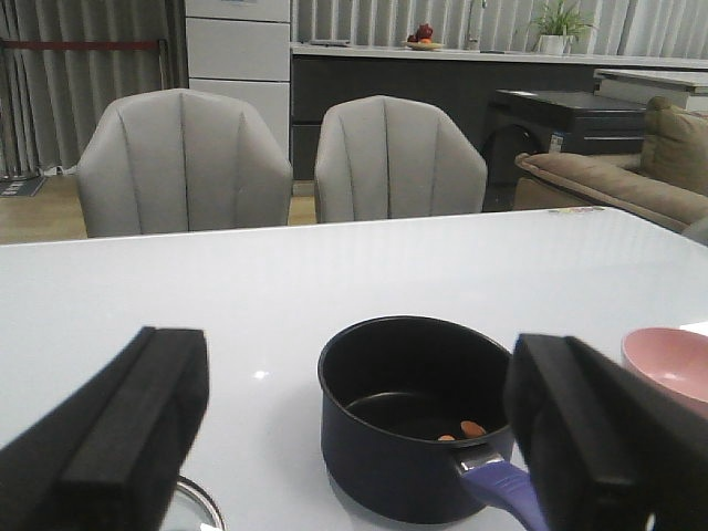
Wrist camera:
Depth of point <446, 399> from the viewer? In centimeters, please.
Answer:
51.6
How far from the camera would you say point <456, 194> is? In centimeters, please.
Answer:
145.9
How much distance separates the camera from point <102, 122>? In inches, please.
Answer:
49.3
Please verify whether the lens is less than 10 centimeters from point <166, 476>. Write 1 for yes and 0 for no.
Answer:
1
